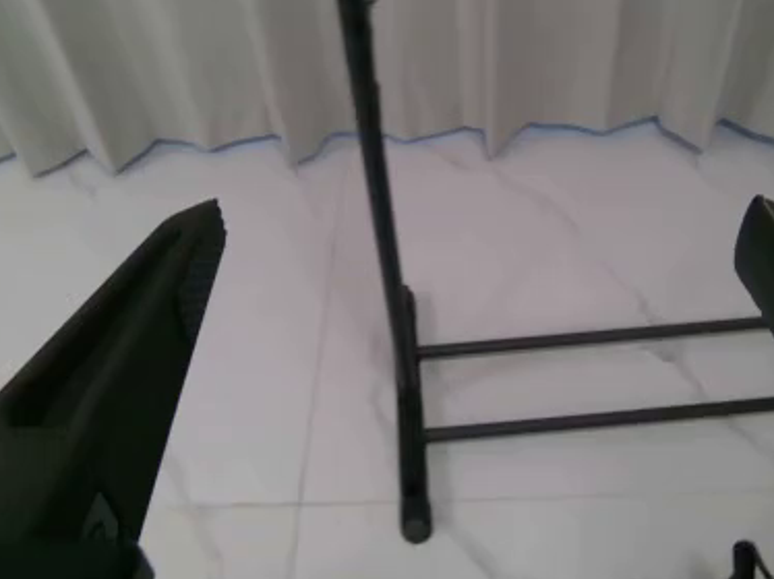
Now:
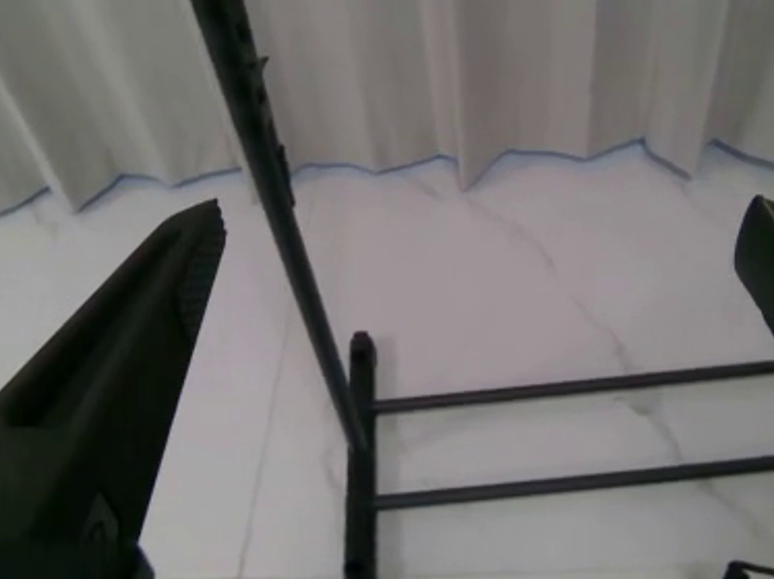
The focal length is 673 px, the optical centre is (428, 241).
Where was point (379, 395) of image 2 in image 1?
[422, 342]
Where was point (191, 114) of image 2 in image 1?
[230, 83]
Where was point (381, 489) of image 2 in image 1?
[429, 423]
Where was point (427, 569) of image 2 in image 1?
[476, 494]
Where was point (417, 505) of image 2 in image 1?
[463, 437]
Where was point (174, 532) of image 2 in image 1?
[233, 459]
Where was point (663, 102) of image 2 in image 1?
[678, 82]
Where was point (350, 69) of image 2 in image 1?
[387, 42]
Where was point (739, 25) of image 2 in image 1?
[753, 10]
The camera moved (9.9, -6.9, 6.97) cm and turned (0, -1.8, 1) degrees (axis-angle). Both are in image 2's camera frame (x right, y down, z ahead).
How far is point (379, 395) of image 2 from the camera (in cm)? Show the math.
In image 1: (422, 342)
Lens distortion: small
With the camera's turn undone = (422, 342) rotated by (0, 1.8, -1) degrees = (445, 342)
Shift in x = 445 - 379 = 66 px
Pixels from centre = 445 - 428 = 17 px
Depth = (focal length × move right - pixels from centre × move ahead) / shift = (673 × 9.9 - 17 × 6.97) / 66 = (6662.7 - 118.49) / 66 = 6544.21 / 66 = 99.2 cm
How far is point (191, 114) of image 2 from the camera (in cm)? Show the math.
In image 1: (230, 83)
Lens distortion: small
With the camera's turn undone = (230, 83) rotated by (0, 1.8, -1) degrees = (250, 88)
Shift in x = 250 - 191 = 59 px
Pixels from centre = 250 - 428 = -178 px
Depth = (focal length × move right - pixels from centre × move ahead) / shift = (673 × 9.9 - (-178) × 6.97) / 59 = (6662.7 - (-1240.66)) / 59 = 7903.36 / 59 = 134.0 cm
